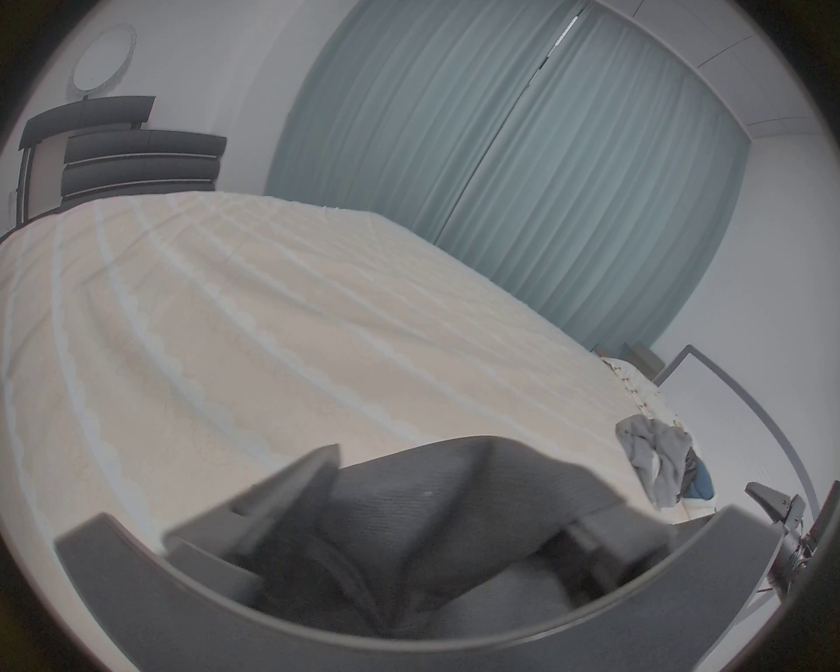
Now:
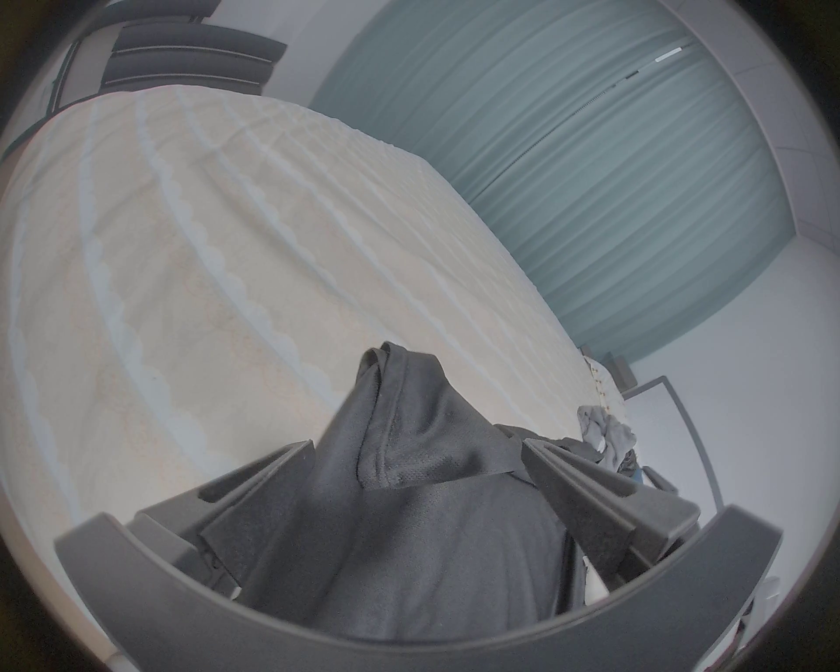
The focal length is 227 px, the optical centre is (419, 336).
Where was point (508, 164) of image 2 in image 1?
[460, 193]
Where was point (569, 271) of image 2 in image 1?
[556, 277]
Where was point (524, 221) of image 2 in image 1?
[494, 242]
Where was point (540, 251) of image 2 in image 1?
[520, 267]
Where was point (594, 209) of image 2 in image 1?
[558, 206]
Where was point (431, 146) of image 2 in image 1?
[383, 200]
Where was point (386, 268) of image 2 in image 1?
[285, 353]
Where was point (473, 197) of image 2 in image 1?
[437, 236]
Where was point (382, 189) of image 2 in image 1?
[306, 254]
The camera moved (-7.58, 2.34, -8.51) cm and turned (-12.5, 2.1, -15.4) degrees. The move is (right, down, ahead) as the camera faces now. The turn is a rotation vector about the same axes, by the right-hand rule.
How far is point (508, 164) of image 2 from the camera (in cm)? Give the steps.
Match in image 1: (460, 193)
Lens distortion: too large to triangulate
Depth ~ 109.1 cm
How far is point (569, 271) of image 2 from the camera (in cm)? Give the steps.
Match in image 1: (556, 277)
Lens distortion: too large to triangulate
Depth ~ 126.4 cm
